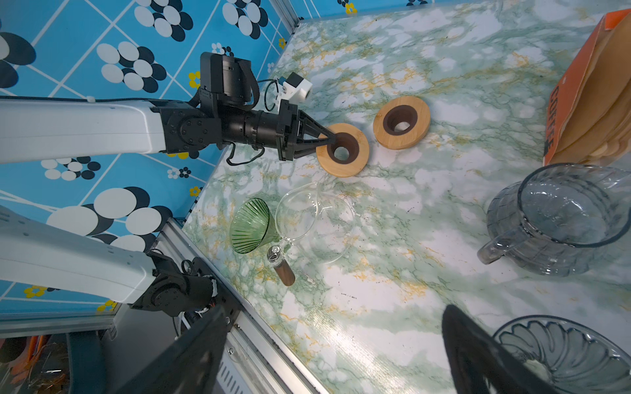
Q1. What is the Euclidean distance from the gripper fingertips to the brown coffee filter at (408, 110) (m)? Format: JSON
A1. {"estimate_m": 0.375}

